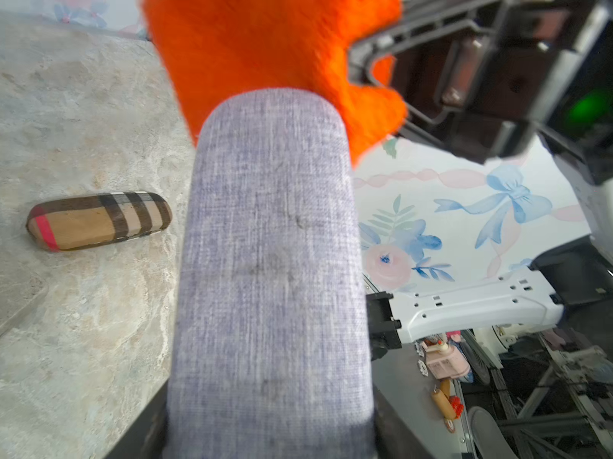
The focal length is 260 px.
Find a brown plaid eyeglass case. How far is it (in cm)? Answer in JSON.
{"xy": [72, 223], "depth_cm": 28.3}
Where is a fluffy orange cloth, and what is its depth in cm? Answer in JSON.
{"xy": [233, 46], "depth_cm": 10.3}
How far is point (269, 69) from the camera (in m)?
0.103
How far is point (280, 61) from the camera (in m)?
0.100
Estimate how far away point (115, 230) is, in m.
0.312
